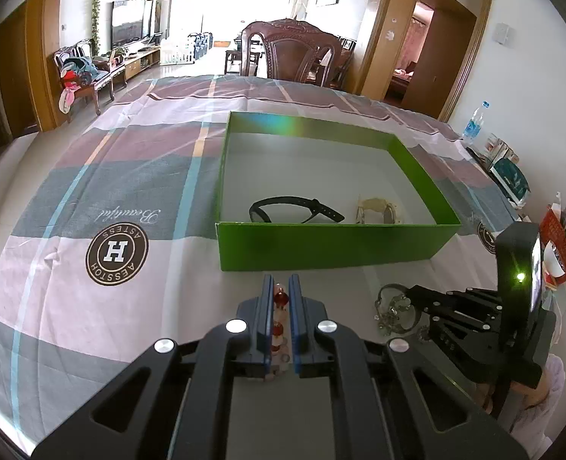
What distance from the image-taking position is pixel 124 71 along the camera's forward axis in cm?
226.2

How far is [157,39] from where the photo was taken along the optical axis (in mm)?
3145

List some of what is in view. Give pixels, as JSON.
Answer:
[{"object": "lit green LED", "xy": [521, 276]}]

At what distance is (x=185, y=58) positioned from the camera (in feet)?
11.025

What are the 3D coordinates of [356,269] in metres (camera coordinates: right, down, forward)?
(0.083, 0.044, 0.252)

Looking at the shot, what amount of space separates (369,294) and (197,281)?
0.178 metres

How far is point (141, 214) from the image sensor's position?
0.245m

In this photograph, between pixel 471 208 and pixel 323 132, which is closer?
pixel 323 132

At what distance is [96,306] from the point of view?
0.164m

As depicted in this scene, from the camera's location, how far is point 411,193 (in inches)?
12.60

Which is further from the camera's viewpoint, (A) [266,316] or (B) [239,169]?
(B) [239,169]

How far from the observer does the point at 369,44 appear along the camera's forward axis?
1587mm

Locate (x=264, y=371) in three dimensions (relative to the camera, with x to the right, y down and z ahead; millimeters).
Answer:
(-6, 47, 67)

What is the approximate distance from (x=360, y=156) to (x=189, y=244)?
30.8cm

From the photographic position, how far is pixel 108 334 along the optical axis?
6.02 inches

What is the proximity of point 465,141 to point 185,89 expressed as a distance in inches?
39.90

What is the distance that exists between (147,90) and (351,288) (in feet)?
2.258
